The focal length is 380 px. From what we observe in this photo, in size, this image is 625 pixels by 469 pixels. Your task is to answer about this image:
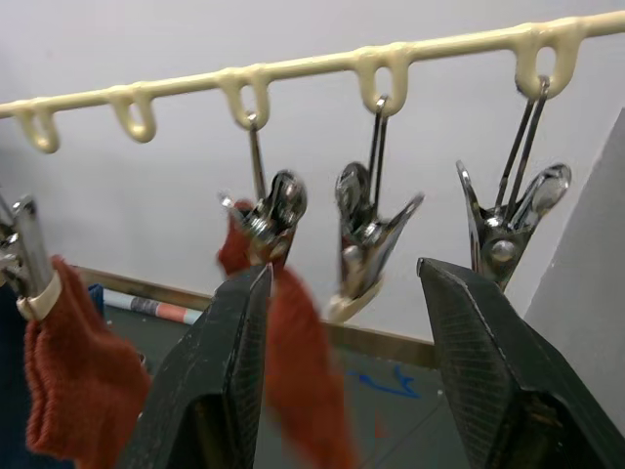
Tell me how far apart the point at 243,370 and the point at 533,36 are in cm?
18.1

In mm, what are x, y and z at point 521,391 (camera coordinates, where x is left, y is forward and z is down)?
(-33, 59, 25)

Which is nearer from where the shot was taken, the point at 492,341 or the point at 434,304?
the point at 492,341

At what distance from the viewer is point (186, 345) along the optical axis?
0.067 m

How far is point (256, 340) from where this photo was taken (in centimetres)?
7.7

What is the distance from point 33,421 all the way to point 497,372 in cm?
19.7

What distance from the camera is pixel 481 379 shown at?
6.8 centimetres

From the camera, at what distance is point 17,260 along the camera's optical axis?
166 millimetres

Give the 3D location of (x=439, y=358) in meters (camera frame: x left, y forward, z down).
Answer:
(-0.030, 0.089, 0.030)

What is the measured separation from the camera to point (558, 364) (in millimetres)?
63

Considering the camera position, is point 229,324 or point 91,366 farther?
point 91,366

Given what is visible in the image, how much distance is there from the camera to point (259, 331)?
80mm

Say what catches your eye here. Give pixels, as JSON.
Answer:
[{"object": "empty metal clip", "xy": [361, 234]}]

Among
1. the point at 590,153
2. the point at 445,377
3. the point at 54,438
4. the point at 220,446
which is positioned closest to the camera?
the point at 220,446

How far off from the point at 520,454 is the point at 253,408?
4.7 cm

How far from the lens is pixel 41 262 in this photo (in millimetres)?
175

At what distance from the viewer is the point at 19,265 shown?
167 mm

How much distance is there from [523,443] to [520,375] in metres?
0.012
